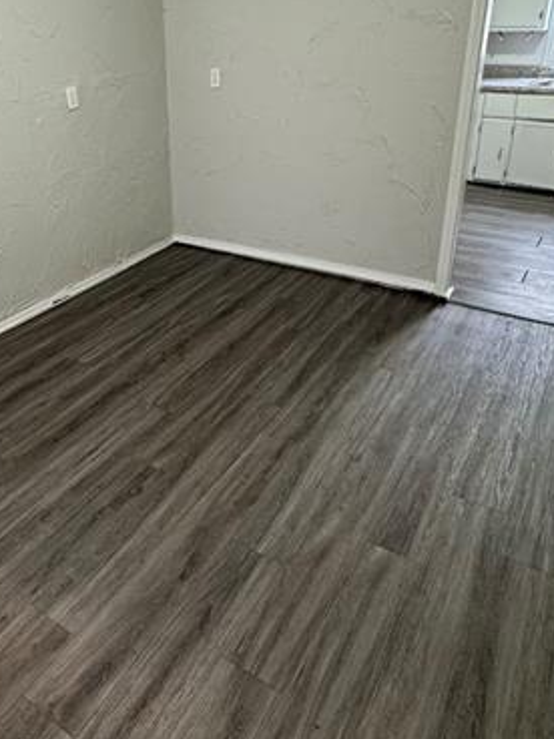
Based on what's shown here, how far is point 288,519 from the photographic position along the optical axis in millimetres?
2130

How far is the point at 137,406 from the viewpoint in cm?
258

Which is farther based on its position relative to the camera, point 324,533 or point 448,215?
point 448,215

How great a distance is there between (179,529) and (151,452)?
389 millimetres

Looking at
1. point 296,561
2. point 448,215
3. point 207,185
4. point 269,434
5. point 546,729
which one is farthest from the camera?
point 207,185

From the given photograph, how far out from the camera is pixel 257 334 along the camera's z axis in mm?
3132

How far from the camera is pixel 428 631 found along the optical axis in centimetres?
184

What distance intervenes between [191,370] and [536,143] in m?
3.88

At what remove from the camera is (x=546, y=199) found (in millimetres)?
5143

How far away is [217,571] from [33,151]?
2.23 metres

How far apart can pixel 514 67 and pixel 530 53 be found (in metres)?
0.17

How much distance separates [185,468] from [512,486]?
3.74ft

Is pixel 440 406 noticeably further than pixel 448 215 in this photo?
No

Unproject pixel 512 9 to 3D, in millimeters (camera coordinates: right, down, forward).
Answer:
(2051, -3207, 5290)

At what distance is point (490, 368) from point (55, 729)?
223 cm

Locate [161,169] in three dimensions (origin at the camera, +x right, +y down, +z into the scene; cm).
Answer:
(-78, -134, 384)

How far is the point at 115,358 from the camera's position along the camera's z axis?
2896 mm

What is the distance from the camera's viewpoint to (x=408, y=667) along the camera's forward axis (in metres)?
1.75

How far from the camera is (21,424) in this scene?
2.45m

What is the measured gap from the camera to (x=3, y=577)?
6.11 ft

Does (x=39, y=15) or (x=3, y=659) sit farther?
(x=39, y=15)

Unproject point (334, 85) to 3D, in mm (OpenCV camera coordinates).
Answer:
(301, -1569, 3213)

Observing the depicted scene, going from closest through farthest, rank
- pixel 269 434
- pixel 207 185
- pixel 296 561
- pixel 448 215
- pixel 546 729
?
pixel 546 729 < pixel 296 561 < pixel 269 434 < pixel 448 215 < pixel 207 185
